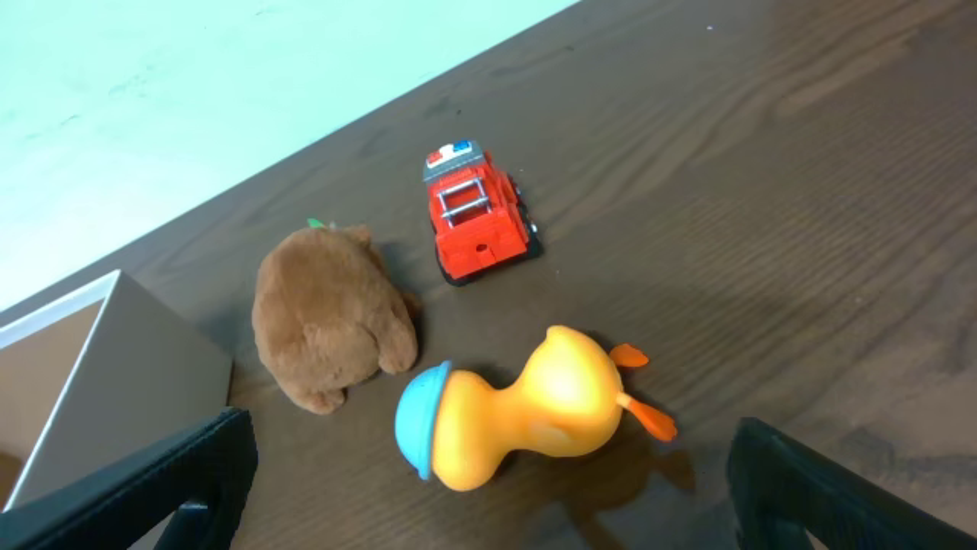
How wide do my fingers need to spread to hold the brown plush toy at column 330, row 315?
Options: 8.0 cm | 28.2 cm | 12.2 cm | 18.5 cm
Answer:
8.0 cm
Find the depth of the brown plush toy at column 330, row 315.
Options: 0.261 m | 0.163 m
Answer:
0.261 m
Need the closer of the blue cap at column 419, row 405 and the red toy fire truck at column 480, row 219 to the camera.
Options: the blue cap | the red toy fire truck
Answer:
the blue cap
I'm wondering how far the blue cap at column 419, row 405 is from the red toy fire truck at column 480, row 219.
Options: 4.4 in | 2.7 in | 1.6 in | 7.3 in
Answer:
4.4 in
